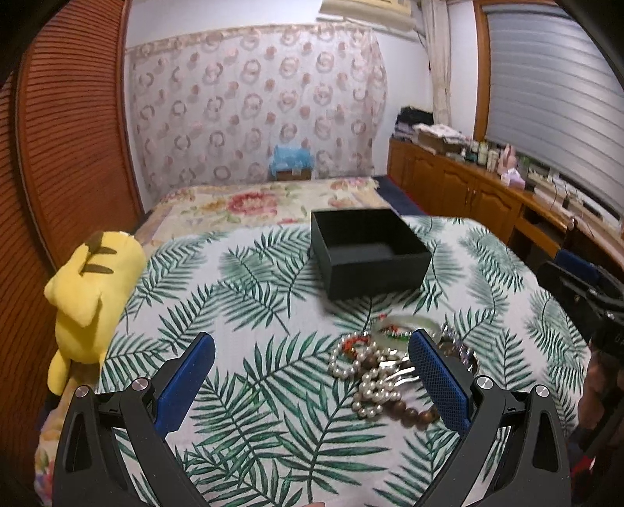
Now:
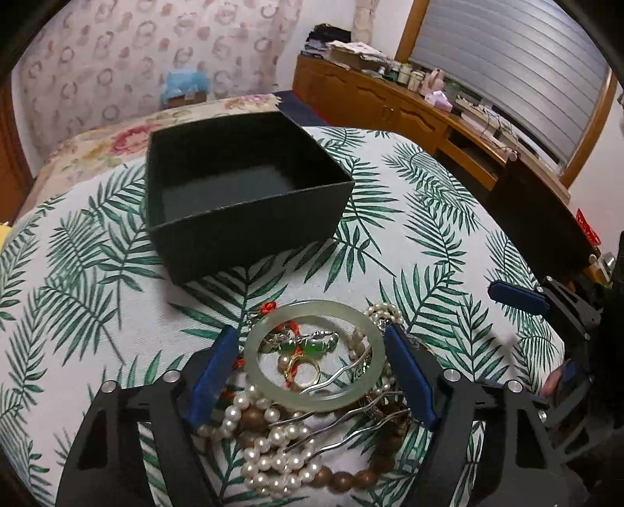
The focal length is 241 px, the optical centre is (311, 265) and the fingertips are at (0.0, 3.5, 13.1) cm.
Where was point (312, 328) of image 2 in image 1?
[405, 331]
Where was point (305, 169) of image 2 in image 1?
[403, 245]
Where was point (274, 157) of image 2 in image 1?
[385, 237]
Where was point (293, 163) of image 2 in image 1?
[396, 241]
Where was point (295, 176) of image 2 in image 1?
[396, 249]
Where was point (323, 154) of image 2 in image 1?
[415, 238]
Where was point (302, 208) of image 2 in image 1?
[405, 267]
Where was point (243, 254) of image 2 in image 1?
[371, 289]
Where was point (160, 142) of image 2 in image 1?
[318, 222]
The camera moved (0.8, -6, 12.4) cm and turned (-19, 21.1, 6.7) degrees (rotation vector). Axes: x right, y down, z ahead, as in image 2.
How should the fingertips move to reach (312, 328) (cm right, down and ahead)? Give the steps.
In image 1: (405, 331)
Lens distortion: too large to triangulate
Depth ≈ 14.7 cm
Right of the camera = (x - centre x) × depth / focal length = (312 - 311) × 14.7 / 241 = 0.1 cm
Down from the camera = (y - centre y) × depth / focal length = (328 - 265) × 14.7 / 241 = 3.8 cm
From the fingertips = (right, down, depth) - fingertips = (0.1, 3.8, 14.7) - (0.0, 3.5, 13.1) = (0.1, 0.3, 1.6) cm
Between the fingers? maybe
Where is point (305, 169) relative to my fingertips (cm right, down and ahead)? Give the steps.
In image 1: (403, 245)
Lens distortion: too large to triangulate
Depth ≈ 19.3 cm
Right of the camera ≈ -0.5 cm
Down from the camera ≈ -8.2 cm
From the fingertips = (right, down, depth) - fingertips = (-0.5, -8.2, 19.3) - (0.0, 3.5, 13.1) = (-0.5, -11.7, 6.2) cm
Between the fingers? no
